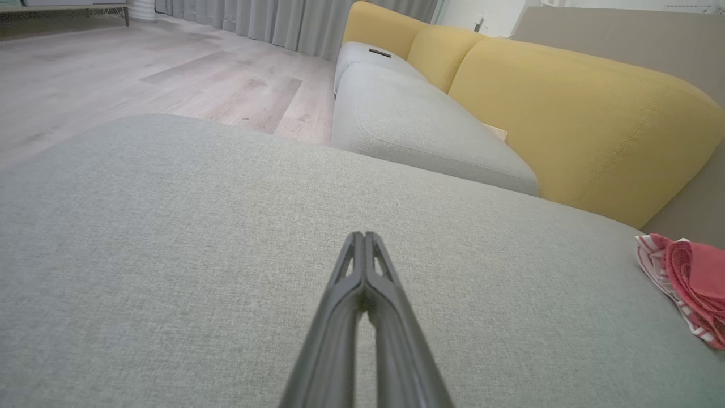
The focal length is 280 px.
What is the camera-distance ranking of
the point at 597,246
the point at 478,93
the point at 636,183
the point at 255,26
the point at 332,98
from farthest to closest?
1. the point at 255,26
2. the point at 332,98
3. the point at 478,93
4. the point at 636,183
5. the point at 597,246

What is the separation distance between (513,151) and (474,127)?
14.3 centimetres

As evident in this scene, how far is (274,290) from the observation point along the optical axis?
198 millimetres

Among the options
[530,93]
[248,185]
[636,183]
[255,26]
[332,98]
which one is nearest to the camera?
[248,185]

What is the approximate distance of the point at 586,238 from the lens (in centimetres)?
40.9

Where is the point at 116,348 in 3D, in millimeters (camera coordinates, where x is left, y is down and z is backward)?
(135, 73, -145)

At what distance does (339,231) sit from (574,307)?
0.247 meters

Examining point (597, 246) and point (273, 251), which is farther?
point (597, 246)

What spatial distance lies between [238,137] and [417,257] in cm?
29.3

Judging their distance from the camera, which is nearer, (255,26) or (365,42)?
(365,42)

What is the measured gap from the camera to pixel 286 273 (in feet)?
0.693

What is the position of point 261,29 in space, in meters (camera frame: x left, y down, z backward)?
(1.162, -2.159, -3.123)

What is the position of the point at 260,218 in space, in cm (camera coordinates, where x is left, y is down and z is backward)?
(9.3, 0.2, -25.1)

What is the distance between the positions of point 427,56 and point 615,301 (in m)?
2.158

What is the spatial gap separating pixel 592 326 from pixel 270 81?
217.8 cm

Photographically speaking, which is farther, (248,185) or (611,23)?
(611,23)

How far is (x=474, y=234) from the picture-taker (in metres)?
0.322

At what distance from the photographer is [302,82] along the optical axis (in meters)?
2.167

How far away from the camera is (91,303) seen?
15.9 cm

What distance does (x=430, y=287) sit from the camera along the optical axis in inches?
9.44

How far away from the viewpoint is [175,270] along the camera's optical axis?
189 mm

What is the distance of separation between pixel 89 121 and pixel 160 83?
1.863 ft

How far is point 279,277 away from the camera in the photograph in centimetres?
20.7
